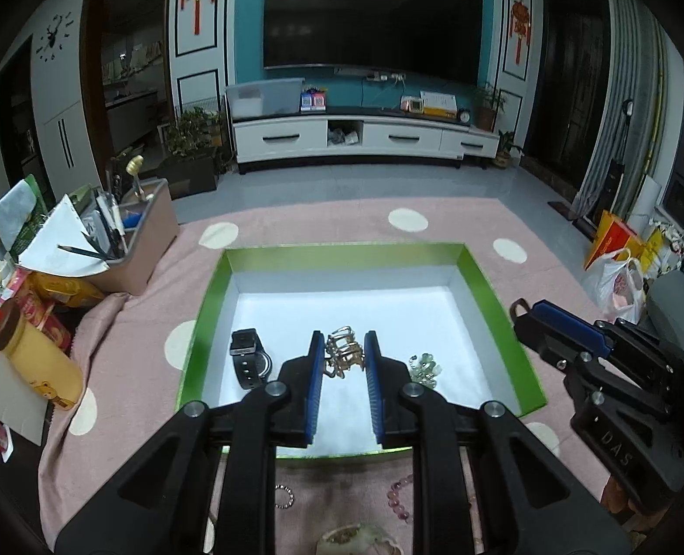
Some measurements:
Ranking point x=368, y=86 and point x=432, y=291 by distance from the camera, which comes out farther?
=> The more distant is point x=368, y=86.
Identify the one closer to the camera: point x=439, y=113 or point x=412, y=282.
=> I'd say point x=412, y=282.
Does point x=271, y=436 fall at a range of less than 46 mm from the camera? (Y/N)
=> N
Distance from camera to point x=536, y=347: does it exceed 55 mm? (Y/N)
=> Y
